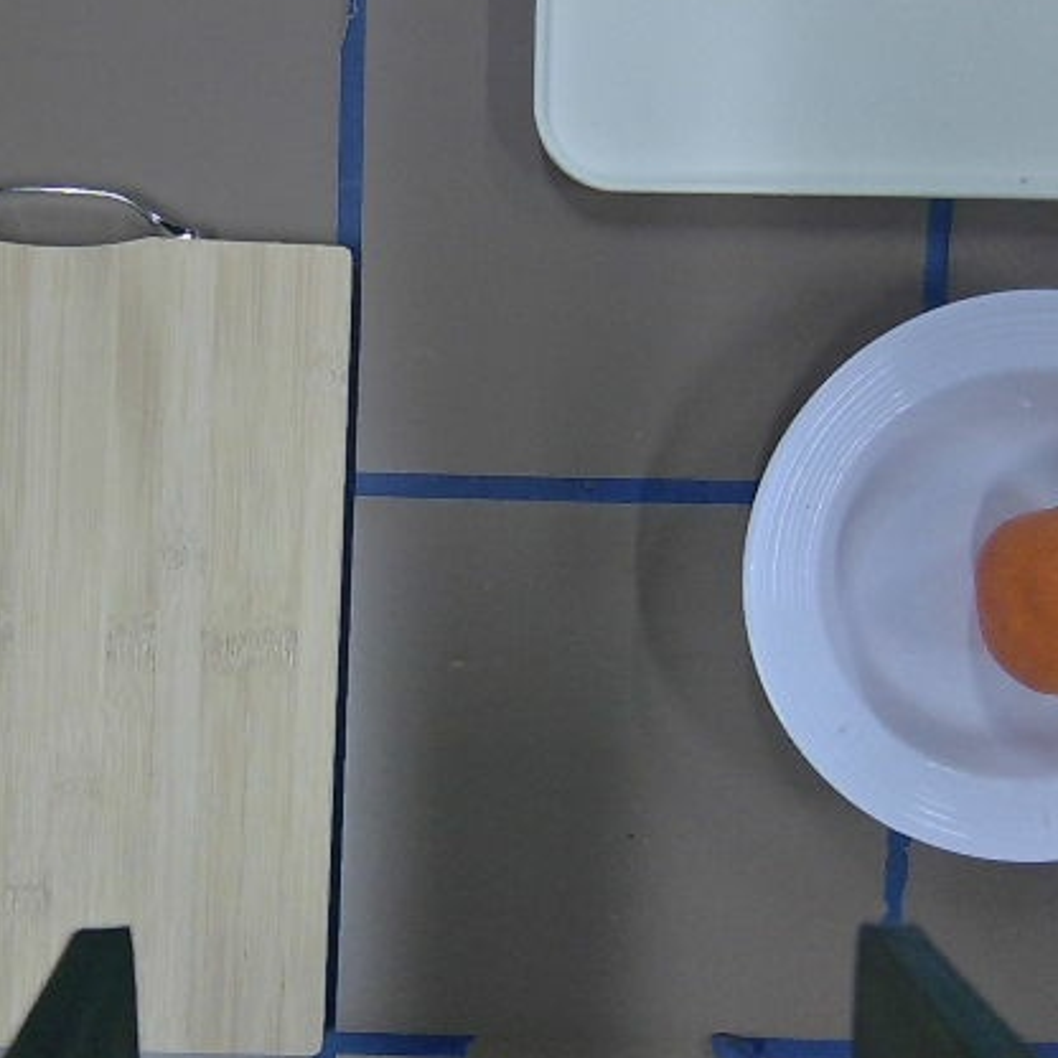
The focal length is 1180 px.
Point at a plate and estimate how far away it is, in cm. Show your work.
Pixel: (1005, 403)
Endpoints: (971, 298), (971, 855)
Apparent size = 855 - 298 = 557 px
Physical size ~ 21.9 cm
Depth = focal length * physical size / apparent size = 1180 * 21.9 / 557 = 46.4 cm
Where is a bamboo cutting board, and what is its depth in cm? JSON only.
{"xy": [44, 476], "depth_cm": 46.6}
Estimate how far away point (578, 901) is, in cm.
49.8
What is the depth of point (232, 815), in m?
0.48
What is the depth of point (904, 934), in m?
0.14
